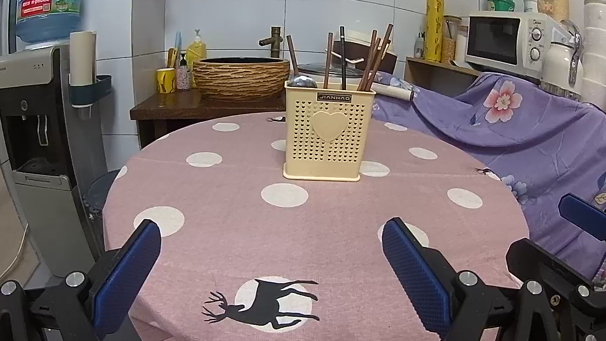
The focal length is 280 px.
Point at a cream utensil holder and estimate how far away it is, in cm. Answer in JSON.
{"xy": [326, 121], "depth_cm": 42.1}
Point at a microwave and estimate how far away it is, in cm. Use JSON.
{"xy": [495, 48], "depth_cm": 80.0}
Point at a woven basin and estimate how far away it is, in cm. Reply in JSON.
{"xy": [227, 78], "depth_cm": 91.6}
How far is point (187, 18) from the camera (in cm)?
121.3
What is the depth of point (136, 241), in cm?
8.8
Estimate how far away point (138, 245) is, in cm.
8.8
